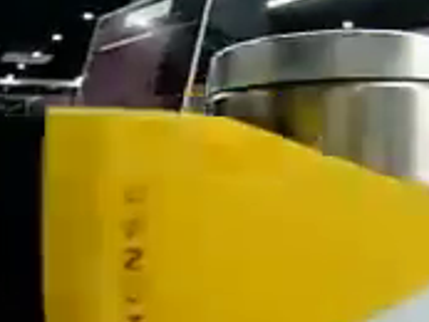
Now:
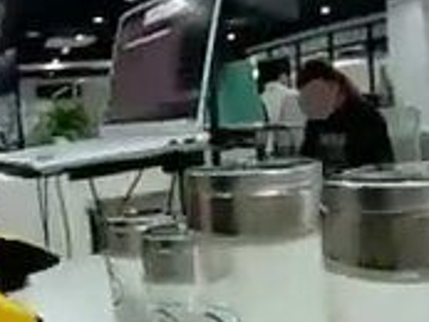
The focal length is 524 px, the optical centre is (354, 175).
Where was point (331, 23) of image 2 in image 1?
hidden
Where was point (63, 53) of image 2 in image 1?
[19, 68]
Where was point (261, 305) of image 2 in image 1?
hidden
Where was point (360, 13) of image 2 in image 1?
hidden
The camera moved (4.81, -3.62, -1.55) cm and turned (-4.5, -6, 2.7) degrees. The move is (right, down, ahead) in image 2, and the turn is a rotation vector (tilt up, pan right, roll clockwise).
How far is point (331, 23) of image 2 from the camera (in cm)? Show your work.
Match in image 1: hidden, so can't triangulate
Depth by eye ≈ 580.9 cm
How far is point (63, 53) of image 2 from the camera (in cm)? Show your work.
Match in image 1: (19, 68)
Lens distortion: too large to triangulate
Depth by eye ≈ 528.1 cm
